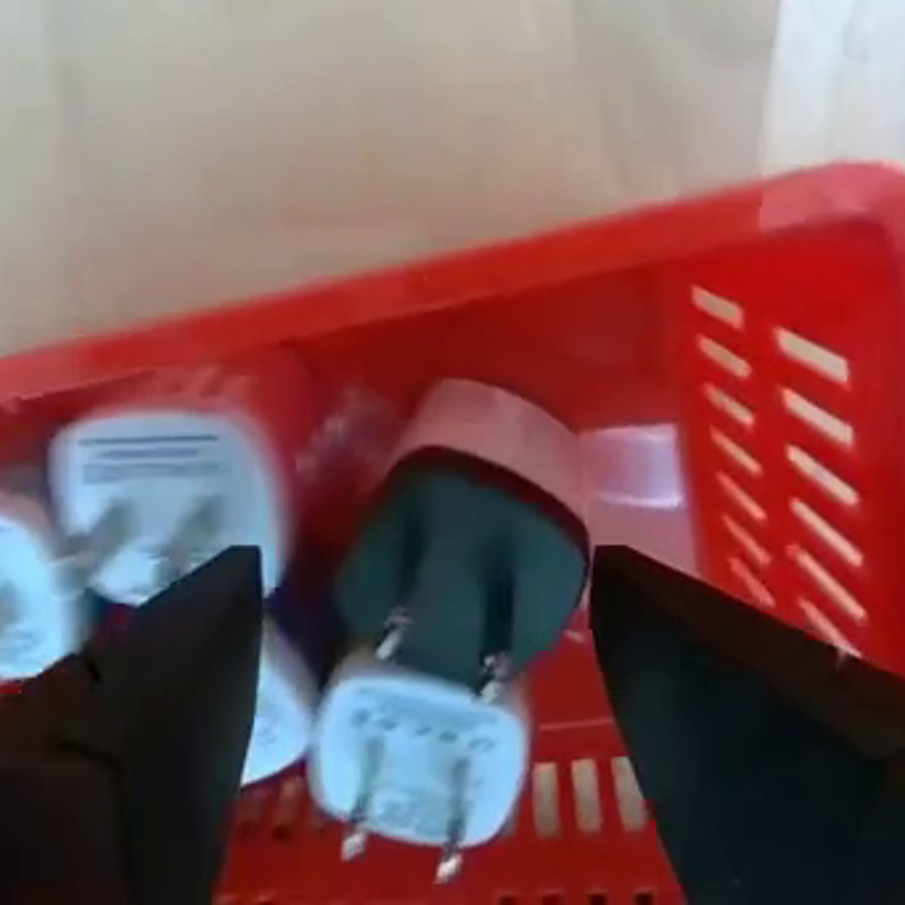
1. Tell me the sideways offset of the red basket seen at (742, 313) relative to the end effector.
Right: 4 cm.
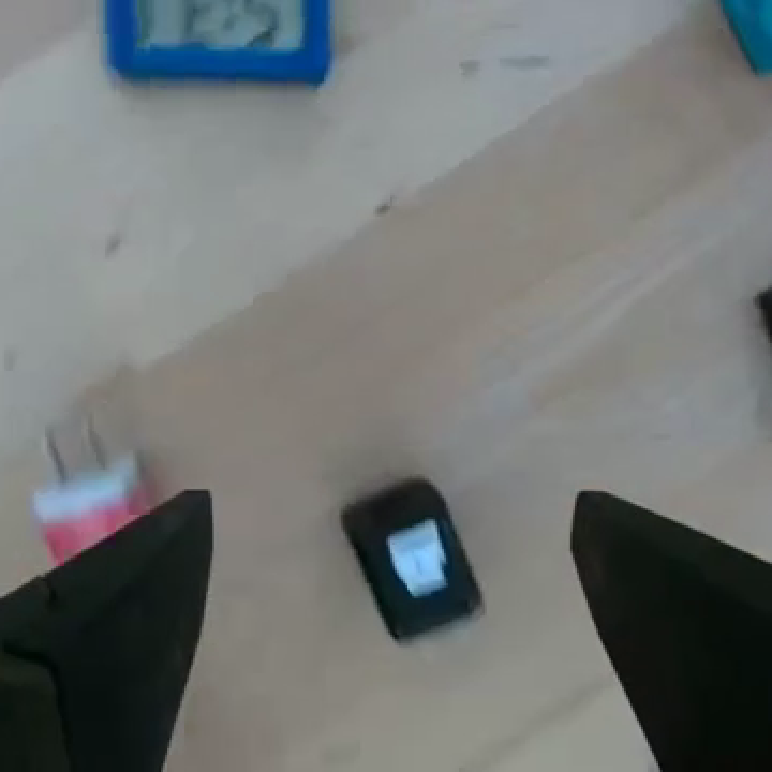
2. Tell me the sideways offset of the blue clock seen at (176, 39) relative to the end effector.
Left: 5 cm.
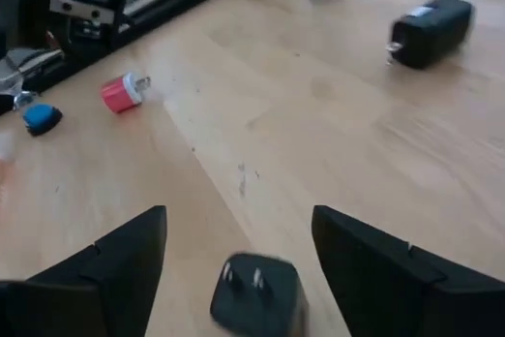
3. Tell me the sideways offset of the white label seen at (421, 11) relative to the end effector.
Right: 14 cm.
